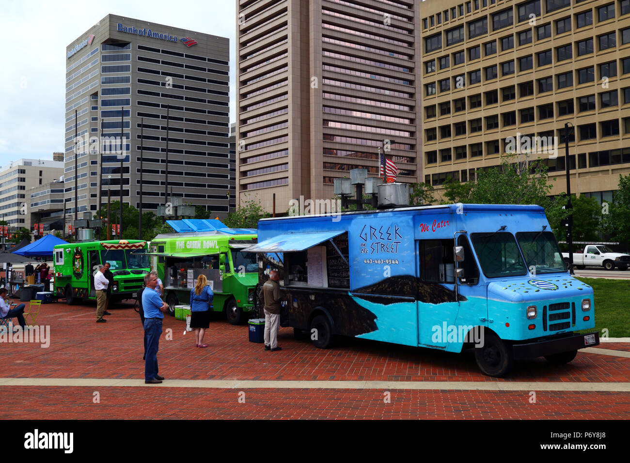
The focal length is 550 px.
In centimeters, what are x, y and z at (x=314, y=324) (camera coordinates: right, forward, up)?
(-1, 1219, -204)

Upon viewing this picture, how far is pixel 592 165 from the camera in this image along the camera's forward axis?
58250 mm

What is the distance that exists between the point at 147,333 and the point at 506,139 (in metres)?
62.8

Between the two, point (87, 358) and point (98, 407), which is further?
point (87, 358)

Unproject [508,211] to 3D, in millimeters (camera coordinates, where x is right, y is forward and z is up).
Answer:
(3403, 9750, 354)

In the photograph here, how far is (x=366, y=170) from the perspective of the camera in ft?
68.0

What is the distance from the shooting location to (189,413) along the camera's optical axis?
24.0ft

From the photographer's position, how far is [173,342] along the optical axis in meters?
13.5

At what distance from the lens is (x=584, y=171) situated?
193 feet

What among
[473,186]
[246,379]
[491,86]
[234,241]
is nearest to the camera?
[246,379]

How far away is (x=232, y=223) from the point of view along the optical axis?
5847cm

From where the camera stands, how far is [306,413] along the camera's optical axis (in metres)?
7.22

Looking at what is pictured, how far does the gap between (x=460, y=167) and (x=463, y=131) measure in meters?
4.71

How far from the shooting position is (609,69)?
5672 centimetres

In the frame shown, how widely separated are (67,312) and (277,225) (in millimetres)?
11917

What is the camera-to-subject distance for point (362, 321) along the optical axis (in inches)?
436

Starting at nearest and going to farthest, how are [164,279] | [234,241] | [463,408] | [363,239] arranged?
[463,408] < [363,239] < [234,241] < [164,279]

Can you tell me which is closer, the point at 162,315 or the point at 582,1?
the point at 162,315

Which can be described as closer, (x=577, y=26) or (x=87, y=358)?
(x=87, y=358)

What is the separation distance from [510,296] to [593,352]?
3554mm

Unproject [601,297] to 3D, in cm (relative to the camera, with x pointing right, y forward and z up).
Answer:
(988, 1911, -228)

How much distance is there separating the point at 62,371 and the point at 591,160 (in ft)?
196
